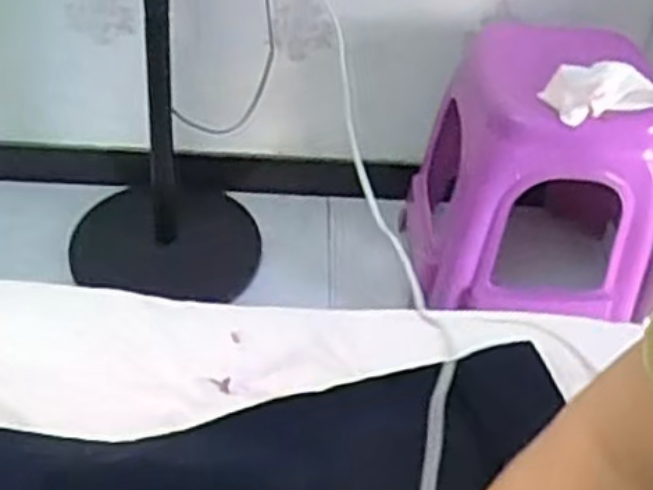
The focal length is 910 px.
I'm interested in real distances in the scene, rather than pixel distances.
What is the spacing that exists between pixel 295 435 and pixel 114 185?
4.186 feet

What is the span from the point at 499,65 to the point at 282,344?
35.69 inches

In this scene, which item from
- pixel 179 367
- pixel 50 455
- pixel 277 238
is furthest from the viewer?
pixel 277 238

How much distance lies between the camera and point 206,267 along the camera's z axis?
189.2 cm

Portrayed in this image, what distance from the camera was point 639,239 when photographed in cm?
145.0

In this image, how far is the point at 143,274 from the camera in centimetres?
184.3

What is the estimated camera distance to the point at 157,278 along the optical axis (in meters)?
1.854

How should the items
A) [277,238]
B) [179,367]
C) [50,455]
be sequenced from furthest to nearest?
[277,238]
[179,367]
[50,455]

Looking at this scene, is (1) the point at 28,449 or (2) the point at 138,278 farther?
(2) the point at 138,278

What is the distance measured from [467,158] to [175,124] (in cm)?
64.6

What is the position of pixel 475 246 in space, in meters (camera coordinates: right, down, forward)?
(0.235, 0.002, 1.429)

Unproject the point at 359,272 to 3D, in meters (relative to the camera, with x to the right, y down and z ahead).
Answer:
(0.067, 0.057, 1.860)

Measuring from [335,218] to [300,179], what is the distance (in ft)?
0.386

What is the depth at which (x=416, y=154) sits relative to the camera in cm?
190.8

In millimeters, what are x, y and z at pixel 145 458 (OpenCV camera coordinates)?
(-132, 156, 668)

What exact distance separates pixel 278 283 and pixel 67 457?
1.135 meters

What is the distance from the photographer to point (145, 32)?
1535mm

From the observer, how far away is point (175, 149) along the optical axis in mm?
1788

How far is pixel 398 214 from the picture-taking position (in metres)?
1.934

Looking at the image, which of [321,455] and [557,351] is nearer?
[321,455]

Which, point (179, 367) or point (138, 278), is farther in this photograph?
point (138, 278)

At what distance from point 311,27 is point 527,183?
528 mm

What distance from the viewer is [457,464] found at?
72.8cm
